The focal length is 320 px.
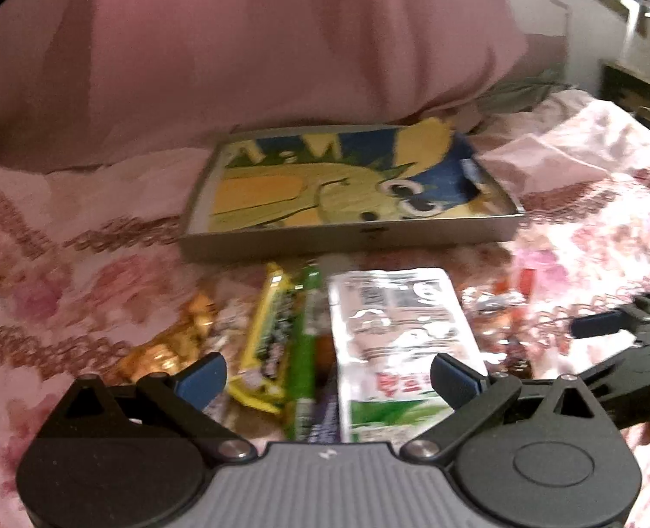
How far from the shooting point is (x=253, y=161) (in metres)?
0.452

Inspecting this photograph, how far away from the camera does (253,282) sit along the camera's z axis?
29.2 cm

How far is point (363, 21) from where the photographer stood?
0.438 meters

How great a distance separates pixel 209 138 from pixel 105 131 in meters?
0.276

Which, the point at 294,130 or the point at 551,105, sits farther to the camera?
the point at 551,105

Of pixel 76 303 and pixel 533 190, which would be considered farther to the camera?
pixel 533 190

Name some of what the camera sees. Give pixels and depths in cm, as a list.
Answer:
- green stick (305,346): 21.5 cm
- shallow grey box (347,234): 28.8 cm
- pink quilt (239,57): 51.1 cm
- yellow bar (269,336): 21.1 cm
- white pouch (394,323): 21.6 cm

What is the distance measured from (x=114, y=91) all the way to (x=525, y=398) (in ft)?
2.457

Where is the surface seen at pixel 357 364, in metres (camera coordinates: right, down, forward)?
(0.020, 0.061, 0.188)

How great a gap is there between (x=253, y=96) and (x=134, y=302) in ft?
1.505

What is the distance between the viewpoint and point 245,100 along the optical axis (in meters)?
0.551

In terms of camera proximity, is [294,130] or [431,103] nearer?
[294,130]

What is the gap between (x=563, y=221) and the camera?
35.3 centimetres

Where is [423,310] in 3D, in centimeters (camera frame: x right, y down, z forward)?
(7.3, 3.4, 22.9)

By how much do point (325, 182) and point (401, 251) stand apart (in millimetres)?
146

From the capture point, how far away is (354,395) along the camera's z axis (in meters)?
0.173

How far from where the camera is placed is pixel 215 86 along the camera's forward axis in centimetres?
53.8

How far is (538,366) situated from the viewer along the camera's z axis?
0.679ft
